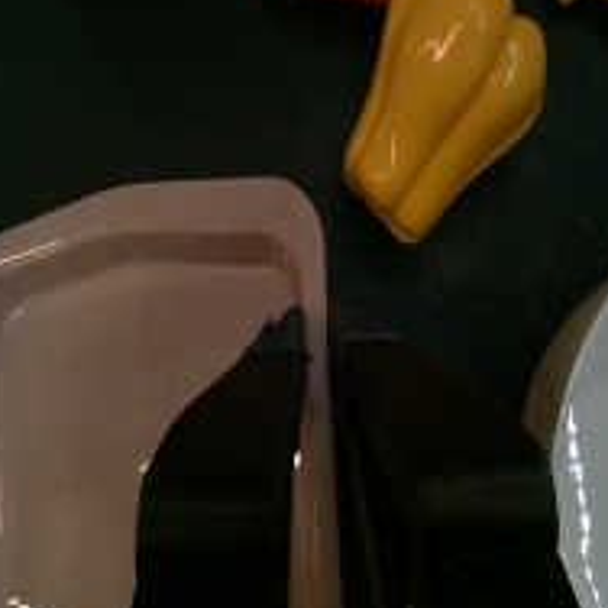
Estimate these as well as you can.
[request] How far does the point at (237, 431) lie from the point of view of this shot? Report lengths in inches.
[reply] 3.3 inches
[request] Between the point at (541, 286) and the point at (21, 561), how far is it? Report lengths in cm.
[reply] 19.1 centimetres
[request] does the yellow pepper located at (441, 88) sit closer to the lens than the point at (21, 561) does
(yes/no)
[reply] yes
